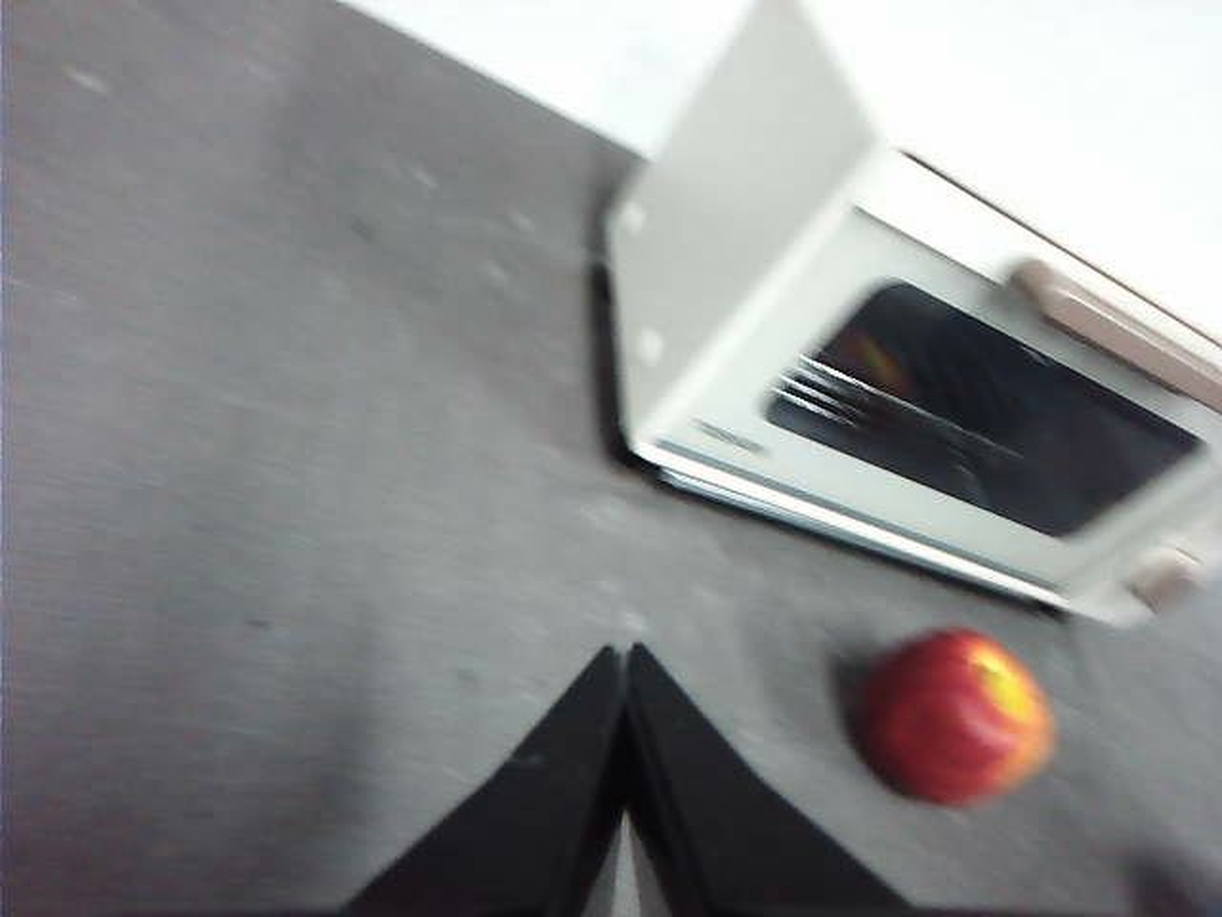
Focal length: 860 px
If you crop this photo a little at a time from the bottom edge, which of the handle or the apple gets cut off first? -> the apple
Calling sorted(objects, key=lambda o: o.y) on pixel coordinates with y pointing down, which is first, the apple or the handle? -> the handle
